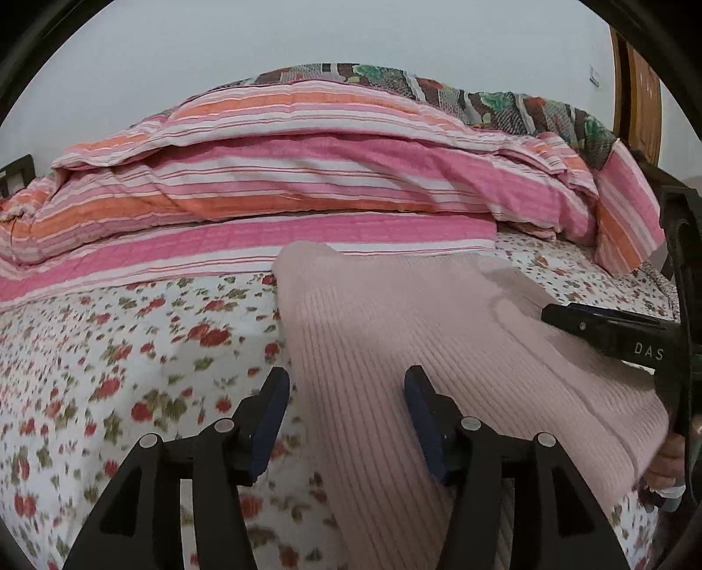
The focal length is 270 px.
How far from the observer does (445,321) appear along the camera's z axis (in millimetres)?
179

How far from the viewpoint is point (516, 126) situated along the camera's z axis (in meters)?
0.398

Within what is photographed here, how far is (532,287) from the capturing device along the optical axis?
21.0 cm

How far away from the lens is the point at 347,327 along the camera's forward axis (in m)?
0.166

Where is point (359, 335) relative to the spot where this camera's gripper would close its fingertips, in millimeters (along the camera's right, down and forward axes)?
(8, -16, 30)

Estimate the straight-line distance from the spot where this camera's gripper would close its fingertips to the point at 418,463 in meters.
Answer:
0.056

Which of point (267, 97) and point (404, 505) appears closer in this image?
point (404, 505)

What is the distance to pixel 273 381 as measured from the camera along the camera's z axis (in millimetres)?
110

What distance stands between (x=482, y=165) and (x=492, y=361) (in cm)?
32.4

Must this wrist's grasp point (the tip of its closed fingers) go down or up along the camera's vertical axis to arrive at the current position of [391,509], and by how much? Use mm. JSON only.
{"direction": "down", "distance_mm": 49}

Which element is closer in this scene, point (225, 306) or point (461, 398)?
point (461, 398)

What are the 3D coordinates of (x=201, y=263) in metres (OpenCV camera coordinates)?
(-0.168, -0.048, 0.278)

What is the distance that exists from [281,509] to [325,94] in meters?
0.435

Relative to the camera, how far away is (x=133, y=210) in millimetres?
276

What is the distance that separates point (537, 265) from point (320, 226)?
320mm

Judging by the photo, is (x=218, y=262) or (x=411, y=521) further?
(x=218, y=262)

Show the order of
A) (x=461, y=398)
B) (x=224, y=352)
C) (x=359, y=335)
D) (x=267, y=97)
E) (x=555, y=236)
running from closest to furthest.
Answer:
(x=461, y=398)
(x=359, y=335)
(x=224, y=352)
(x=267, y=97)
(x=555, y=236)

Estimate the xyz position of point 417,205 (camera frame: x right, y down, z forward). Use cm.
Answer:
(10.2, -14.3, 36.0)

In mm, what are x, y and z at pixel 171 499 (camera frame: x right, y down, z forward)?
(-52, 58, 51)

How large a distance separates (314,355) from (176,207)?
0.298 m

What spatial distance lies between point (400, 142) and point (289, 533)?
0.394m

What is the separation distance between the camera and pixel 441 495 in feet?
0.282

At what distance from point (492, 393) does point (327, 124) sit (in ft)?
1.071

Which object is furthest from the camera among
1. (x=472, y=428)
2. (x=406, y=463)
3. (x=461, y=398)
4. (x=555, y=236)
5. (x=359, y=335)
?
(x=555, y=236)

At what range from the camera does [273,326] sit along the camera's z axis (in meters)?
0.216

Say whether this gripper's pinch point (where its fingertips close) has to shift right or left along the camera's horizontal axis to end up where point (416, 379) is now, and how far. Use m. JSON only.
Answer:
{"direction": "right", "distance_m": 0.031}

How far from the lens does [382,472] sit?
0.099 m
